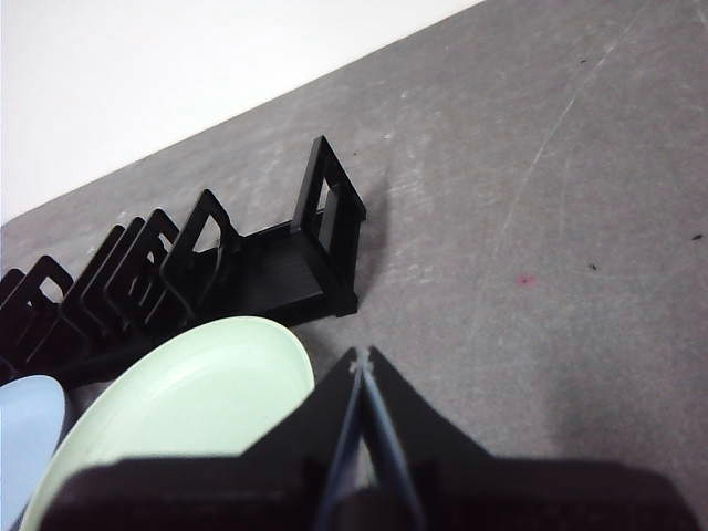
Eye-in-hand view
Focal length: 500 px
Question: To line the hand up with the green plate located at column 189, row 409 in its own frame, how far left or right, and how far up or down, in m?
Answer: 0.11 m to the left, then 0.12 m down

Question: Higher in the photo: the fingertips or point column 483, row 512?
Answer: the fingertips

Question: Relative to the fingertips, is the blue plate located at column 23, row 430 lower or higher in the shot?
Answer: lower

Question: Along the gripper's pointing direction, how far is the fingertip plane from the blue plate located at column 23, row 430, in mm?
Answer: ~211 mm

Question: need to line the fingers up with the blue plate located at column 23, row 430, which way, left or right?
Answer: left

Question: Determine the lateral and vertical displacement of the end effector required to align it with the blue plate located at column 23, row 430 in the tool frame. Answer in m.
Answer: 0.27 m to the left, then 0.20 m down

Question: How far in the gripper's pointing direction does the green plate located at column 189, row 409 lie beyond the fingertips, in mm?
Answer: ~140 mm

